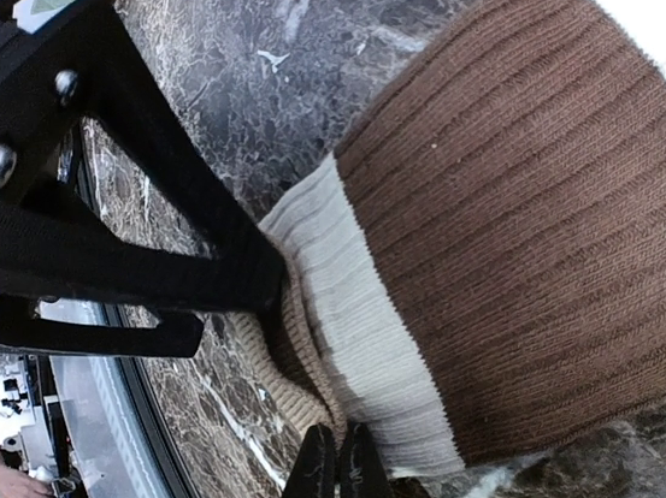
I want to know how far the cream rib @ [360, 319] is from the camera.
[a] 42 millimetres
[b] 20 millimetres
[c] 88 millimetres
[c]

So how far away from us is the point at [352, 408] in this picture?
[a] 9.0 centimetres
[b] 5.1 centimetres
[a]

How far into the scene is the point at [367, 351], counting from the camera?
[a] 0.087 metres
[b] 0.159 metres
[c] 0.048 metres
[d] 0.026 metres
[a]

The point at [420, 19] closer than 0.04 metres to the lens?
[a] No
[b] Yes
[a]

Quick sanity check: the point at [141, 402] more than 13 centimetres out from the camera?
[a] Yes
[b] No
[a]

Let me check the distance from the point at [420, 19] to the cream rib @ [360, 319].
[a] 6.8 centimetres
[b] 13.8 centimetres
[a]

